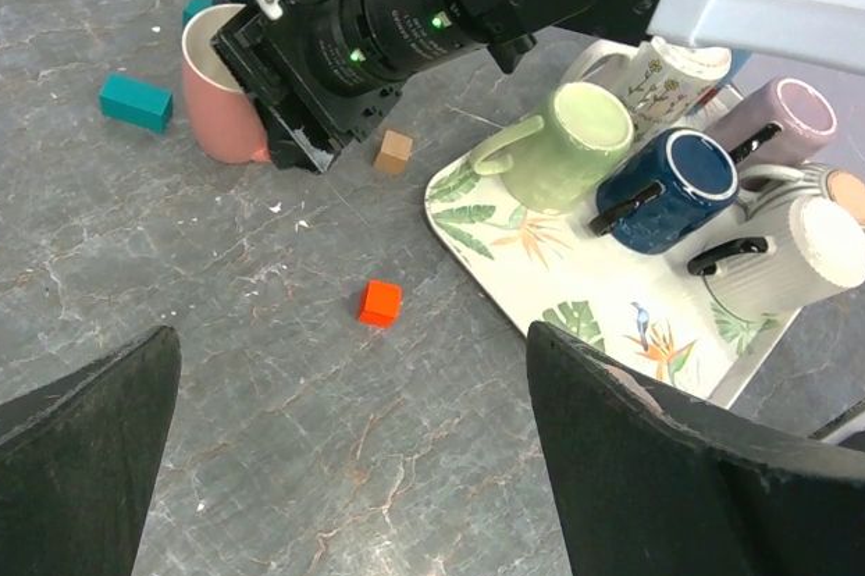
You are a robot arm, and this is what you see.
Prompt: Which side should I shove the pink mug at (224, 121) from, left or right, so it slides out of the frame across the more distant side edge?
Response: left

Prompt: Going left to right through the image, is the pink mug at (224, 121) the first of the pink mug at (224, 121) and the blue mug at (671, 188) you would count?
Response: yes

